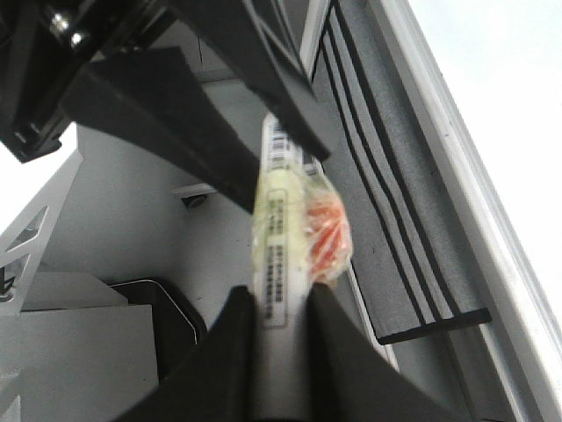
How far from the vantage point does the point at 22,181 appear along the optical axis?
1.297 feet

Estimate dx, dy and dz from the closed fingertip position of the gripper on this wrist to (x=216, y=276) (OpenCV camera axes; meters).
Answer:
(-0.177, 0.161, 0.996)

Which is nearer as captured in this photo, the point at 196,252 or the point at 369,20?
the point at 369,20

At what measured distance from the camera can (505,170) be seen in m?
0.277

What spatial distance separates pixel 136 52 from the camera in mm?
136

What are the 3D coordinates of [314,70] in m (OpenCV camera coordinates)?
(0.047, -0.201, 0.662)

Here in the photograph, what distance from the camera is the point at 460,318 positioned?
15.44 inches

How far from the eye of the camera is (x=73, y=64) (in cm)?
13.5

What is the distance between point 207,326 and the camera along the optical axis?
106.4 cm

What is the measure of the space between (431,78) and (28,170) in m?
0.356

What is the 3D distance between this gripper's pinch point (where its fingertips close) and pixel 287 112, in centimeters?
5.9

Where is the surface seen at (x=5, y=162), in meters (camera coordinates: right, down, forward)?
(-0.255, -0.036, 0.397)

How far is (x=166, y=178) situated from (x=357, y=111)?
31.72 inches

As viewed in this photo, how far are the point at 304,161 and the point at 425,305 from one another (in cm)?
36.0

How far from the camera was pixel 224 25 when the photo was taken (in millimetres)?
115

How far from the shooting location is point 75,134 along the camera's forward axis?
0.399 metres

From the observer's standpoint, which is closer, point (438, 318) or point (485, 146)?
point (485, 146)

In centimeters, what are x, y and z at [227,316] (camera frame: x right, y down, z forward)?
(-1.2, 2.5, 9.5)

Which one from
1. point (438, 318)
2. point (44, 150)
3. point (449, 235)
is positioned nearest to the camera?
point (44, 150)

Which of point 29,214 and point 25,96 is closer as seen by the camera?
point 25,96

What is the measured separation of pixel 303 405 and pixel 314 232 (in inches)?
1.84

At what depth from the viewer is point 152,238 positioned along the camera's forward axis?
1133 millimetres

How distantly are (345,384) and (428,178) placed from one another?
364 mm

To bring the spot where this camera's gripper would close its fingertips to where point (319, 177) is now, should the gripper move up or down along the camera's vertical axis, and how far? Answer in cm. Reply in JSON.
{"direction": "up", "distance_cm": 4.0}

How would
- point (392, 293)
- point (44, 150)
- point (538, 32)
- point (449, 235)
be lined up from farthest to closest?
1. point (392, 293)
2. point (449, 235)
3. point (538, 32)
4. point (44, 150)

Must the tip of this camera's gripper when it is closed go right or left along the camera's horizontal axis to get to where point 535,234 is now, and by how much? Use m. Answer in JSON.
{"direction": "right", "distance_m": 0.151}
